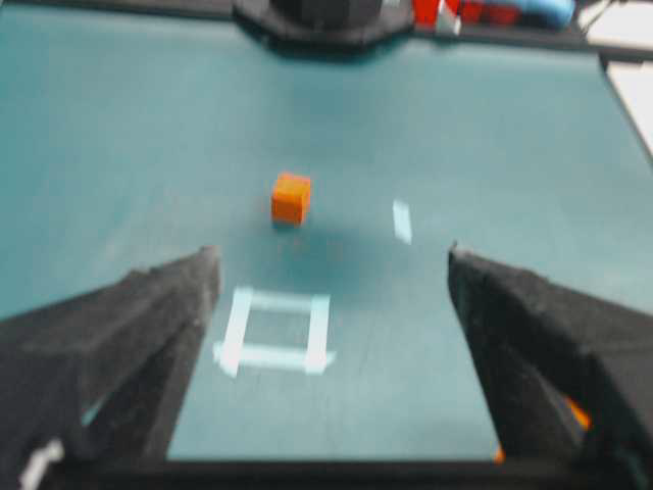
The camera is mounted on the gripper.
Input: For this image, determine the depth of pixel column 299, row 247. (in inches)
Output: That's 19.0in.
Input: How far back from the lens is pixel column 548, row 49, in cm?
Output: About 72.2cm from the camera.
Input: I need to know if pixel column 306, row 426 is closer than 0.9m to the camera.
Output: Yes
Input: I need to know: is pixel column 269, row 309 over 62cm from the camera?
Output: No
